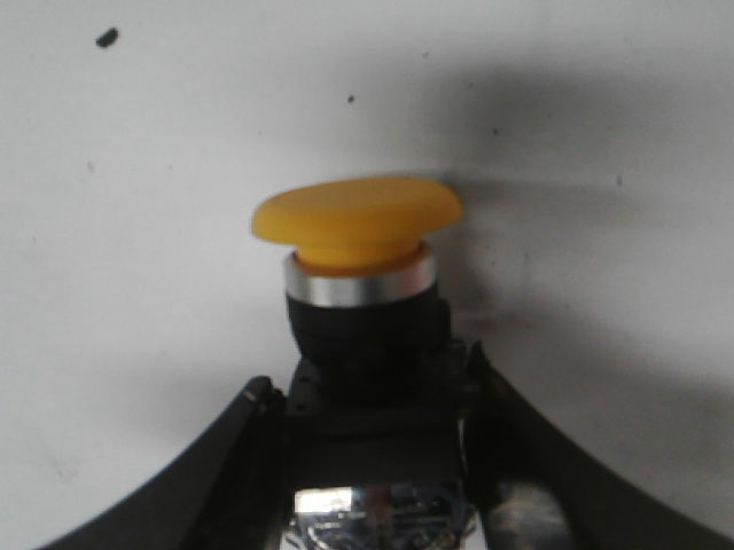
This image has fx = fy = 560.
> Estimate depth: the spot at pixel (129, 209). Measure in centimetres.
Depth: 14.5 cm.
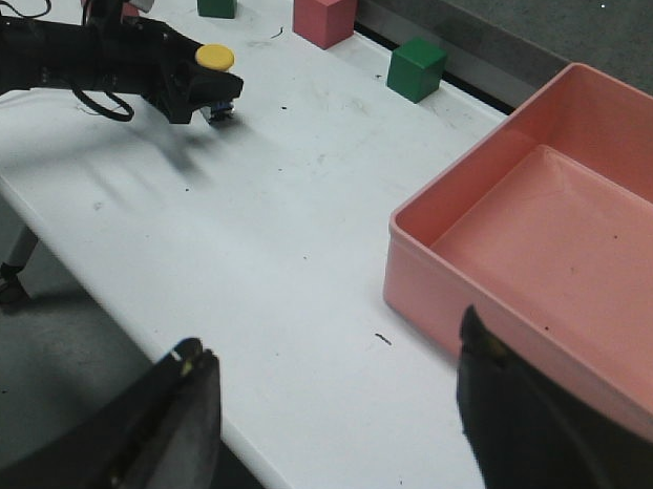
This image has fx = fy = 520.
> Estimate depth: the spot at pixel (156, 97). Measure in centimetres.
Depth: 51.2 cm.
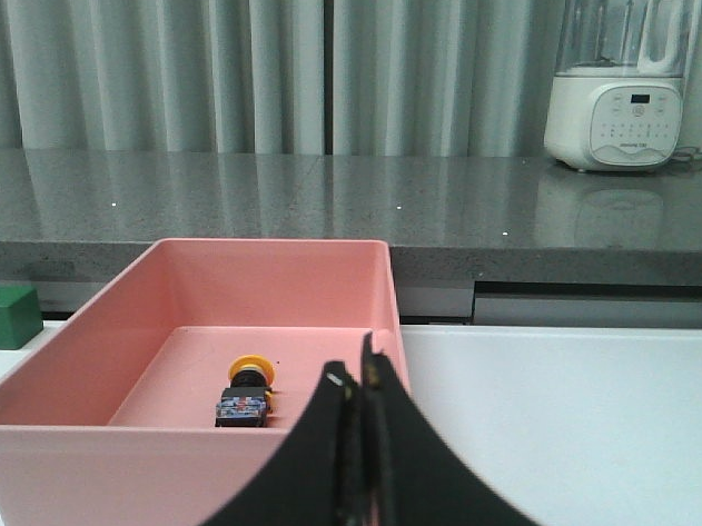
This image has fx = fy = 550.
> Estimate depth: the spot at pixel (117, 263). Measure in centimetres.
Depth: 58.2 cm.
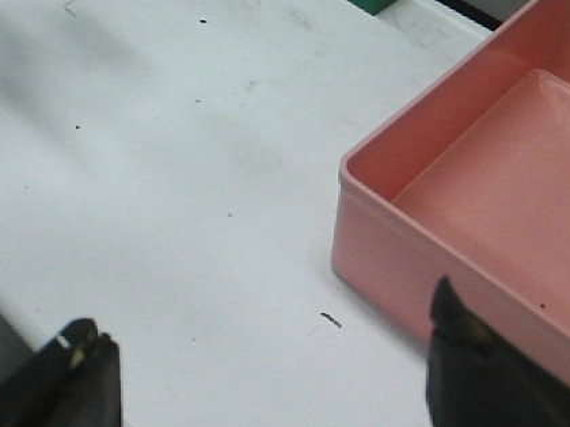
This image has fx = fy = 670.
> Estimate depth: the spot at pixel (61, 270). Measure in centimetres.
Depth: 43.5 cm.
